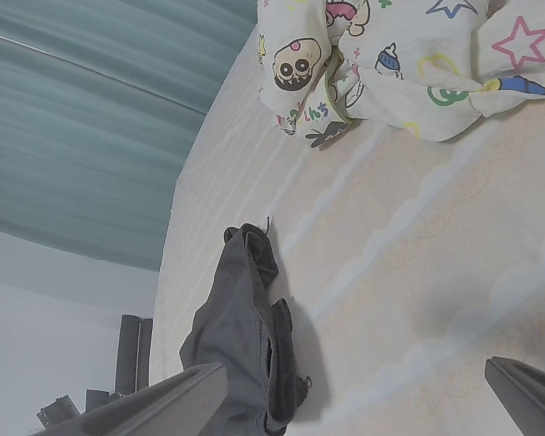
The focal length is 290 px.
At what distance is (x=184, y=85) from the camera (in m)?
1.584

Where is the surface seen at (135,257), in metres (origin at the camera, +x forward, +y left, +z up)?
(2.559, 1.241, -0.344)

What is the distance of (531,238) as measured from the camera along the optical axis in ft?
0.290

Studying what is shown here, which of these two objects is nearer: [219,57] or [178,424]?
[178,424]

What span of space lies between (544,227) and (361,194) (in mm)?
130

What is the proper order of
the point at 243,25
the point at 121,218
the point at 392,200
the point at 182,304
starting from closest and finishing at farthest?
the point at 392,200 < the point at 182,304 < the point at 243,25 < the point at 121,218

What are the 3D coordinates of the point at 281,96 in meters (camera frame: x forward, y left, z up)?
(0.231, -0.004, 0.100)

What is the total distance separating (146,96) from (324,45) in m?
1.699

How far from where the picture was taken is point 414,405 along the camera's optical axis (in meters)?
0.117

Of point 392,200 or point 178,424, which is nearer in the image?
point 178,424

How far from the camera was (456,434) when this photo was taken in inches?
3.63

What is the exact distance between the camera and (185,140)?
1836mm

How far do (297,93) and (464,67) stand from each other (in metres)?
0.142

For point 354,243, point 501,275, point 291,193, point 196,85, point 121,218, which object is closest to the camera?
point 501,275

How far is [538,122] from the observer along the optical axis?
0.309 feet

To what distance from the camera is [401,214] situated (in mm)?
163

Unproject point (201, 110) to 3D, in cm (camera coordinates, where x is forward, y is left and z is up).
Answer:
(170.5, 44.5, 63.4)

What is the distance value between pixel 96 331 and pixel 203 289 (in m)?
2.499

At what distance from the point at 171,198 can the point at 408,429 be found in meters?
2.229

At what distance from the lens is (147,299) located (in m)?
2.485

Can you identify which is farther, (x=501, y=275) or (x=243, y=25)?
(x=243, y=25)

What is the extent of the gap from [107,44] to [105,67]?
0.133 m

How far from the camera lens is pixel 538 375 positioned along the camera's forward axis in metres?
0.049
